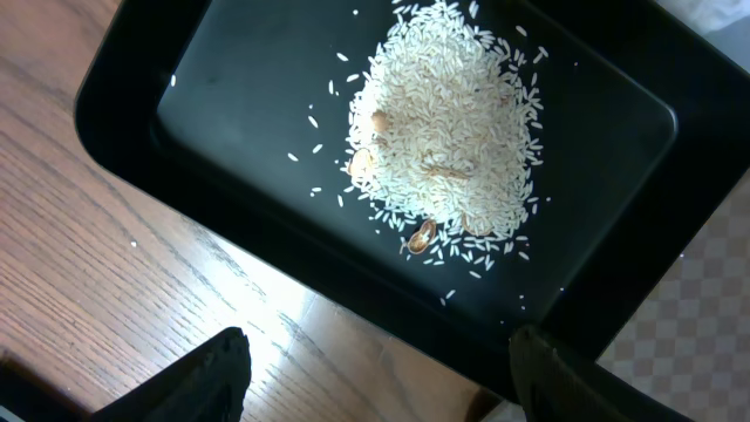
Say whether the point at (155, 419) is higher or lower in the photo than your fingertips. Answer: Lower.
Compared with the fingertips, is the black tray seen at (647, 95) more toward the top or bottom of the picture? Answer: Top.
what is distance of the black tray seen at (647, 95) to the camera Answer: Approximately 20.4cm.
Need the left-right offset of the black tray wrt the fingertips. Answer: 14.6cm right.
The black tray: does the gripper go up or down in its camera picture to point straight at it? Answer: Up.
